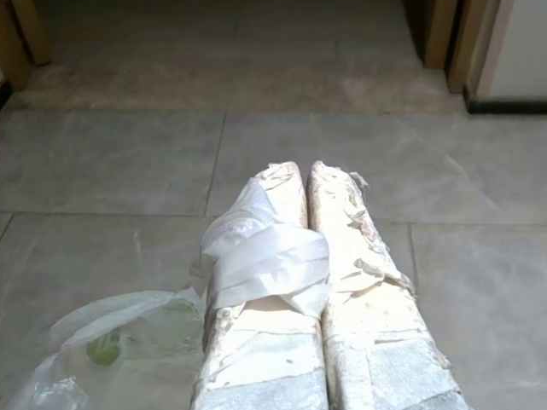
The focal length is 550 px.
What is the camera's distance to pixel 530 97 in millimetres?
1293

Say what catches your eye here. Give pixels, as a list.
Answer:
- trash bag (108, 382)

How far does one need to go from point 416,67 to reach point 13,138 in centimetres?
105.4

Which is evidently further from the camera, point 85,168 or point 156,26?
point 156,26

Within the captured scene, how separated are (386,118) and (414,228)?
1.187 feet

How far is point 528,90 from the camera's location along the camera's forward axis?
1282 millimetres

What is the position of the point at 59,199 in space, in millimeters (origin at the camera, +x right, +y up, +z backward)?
(-462, 10, -1167)

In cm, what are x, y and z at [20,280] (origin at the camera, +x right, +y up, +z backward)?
(-47.5, -14.2, -101.3)

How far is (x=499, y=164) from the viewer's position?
3.956 feet

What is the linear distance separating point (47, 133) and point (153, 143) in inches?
10.84

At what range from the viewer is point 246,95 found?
4.668 ft

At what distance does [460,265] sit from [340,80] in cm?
64.8

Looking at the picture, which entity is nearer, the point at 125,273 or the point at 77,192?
the point at 125,273

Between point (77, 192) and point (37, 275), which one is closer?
point (37, 275)

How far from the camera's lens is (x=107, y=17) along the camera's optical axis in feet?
5.816

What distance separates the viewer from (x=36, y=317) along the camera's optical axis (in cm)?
95.2

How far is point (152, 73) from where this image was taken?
4.967ft

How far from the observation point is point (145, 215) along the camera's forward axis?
1.126 m
